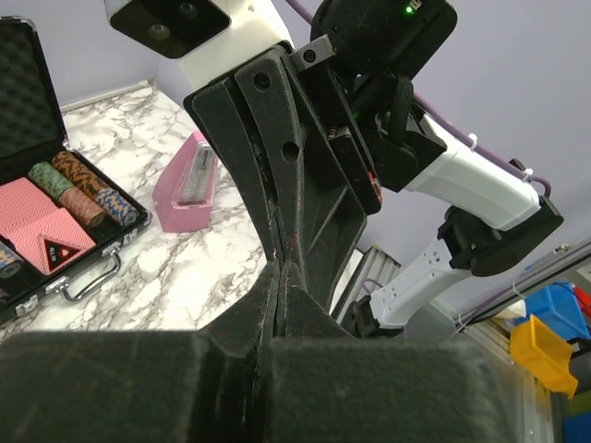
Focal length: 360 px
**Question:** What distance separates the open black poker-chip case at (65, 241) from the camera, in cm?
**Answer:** 56.6

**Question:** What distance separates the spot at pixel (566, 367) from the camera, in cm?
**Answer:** 96.1

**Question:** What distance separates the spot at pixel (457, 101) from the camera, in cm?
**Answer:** 68.9

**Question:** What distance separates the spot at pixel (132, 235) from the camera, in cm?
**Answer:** 62.5

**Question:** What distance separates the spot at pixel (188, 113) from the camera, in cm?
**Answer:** 17.5

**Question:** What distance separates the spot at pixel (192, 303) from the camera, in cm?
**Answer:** 63.6

